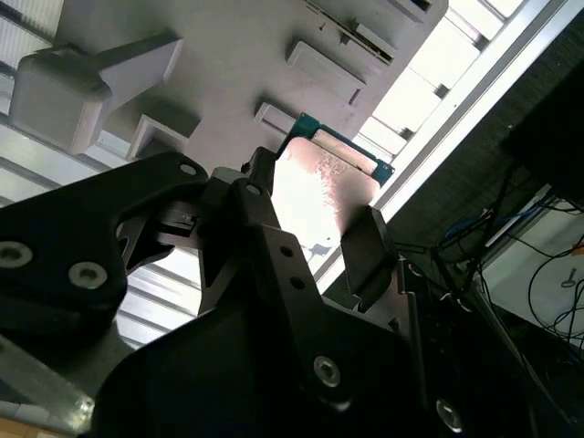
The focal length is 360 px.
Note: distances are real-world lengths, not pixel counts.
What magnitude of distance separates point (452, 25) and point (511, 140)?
1.082 m

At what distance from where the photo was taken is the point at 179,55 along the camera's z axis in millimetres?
251

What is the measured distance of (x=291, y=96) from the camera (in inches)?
10.44

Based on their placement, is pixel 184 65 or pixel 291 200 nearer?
pixel 291 200

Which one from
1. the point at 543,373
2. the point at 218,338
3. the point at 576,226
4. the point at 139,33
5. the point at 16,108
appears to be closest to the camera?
the point at 218,338

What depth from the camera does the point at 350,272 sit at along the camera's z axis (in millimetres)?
145

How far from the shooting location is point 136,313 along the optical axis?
39.5 centimetres

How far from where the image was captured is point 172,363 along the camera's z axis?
6.1 cm

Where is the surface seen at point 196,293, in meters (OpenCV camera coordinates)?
(-0.099, 0.081, 0.381)

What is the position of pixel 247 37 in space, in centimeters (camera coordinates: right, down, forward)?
(-2.9, -12.2, 24.6)

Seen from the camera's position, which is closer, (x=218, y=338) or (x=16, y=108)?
(x=218, y=338)

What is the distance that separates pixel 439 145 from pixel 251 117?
0.153 meters

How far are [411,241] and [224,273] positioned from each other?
1.362 metres

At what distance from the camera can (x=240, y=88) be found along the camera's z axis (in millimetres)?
264

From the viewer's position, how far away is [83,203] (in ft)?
0.260

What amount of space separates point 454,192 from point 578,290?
615 millimetres

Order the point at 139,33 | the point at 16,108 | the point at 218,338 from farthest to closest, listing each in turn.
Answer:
the point at 139,33
the point at 16,108
the point at 218,338

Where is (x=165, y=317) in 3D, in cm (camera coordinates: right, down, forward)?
(-13.8, 11.2, 39.8)

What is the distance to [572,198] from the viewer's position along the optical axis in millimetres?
891

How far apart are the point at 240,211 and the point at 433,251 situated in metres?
1.246

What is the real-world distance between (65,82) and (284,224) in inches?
3.82

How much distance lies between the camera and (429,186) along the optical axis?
1250 mm

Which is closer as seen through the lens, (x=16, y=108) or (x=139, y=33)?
(x=16, y=108)
